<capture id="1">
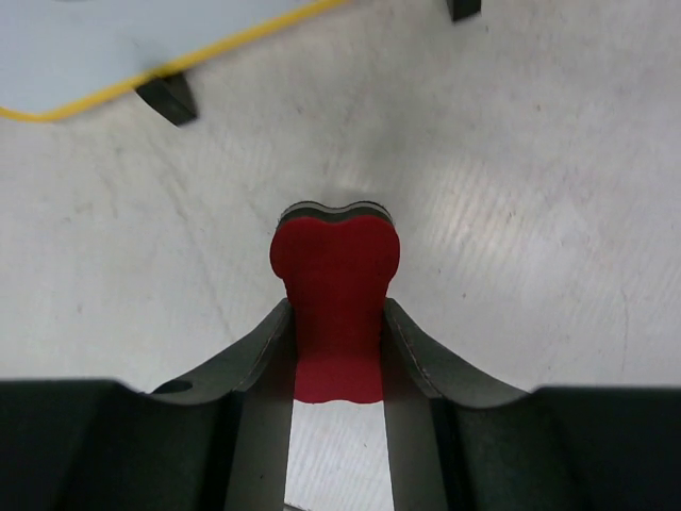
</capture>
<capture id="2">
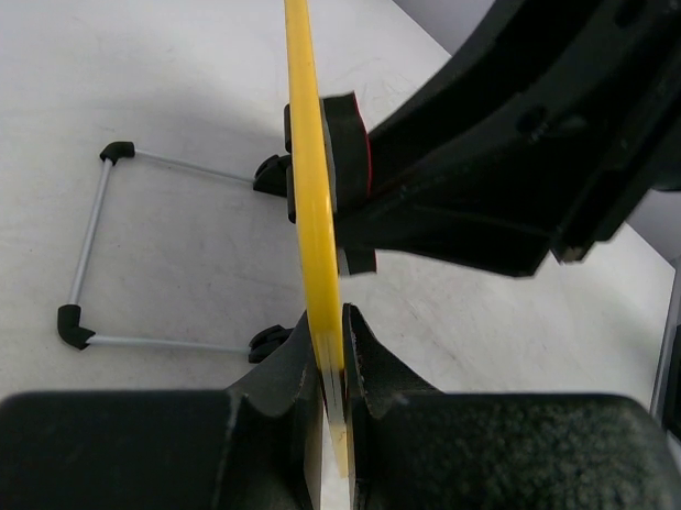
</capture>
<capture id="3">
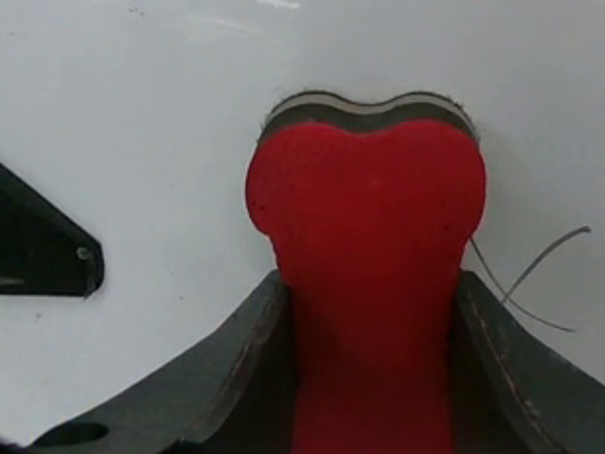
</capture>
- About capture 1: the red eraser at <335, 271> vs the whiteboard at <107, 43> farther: the whiteboard
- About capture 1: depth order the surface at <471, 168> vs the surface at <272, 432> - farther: the surface at <471, 168>
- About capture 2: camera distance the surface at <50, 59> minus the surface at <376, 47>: -301 millimeters
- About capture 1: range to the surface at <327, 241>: 125 millimeters
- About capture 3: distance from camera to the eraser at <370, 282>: 125 millimeters
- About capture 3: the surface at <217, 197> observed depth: 150 millimeters
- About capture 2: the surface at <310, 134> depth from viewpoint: 82 millimeters
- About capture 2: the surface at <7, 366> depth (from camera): 206 millimeters
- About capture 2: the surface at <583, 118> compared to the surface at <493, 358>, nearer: the surface at <583, 118>
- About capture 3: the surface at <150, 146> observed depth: 147 millimeters
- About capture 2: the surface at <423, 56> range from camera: 696 millimeters
